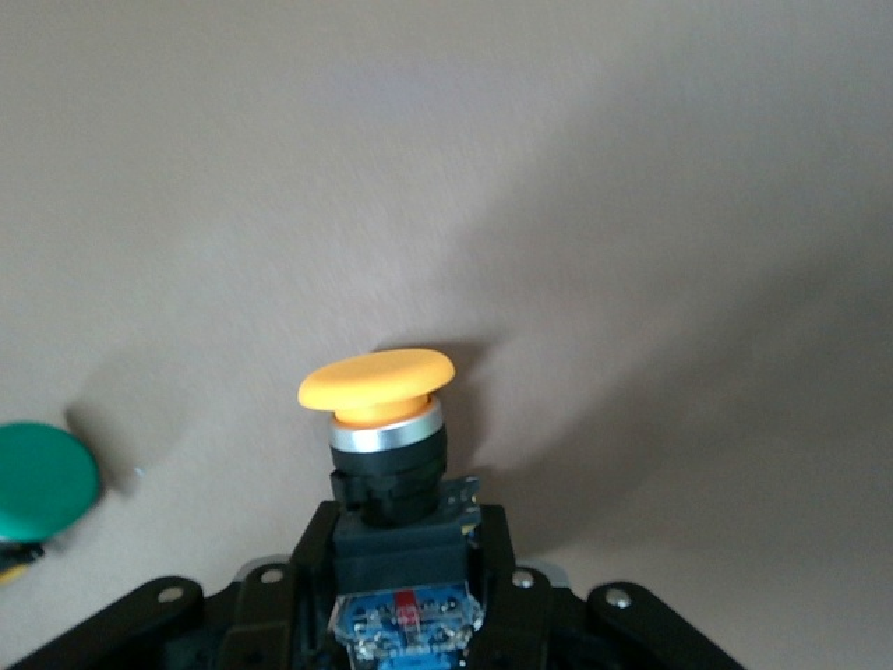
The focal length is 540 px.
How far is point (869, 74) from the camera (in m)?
0.130
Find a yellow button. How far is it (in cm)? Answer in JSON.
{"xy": [377, 390], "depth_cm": 13.0}
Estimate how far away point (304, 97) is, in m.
0.157
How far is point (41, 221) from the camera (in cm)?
17.9
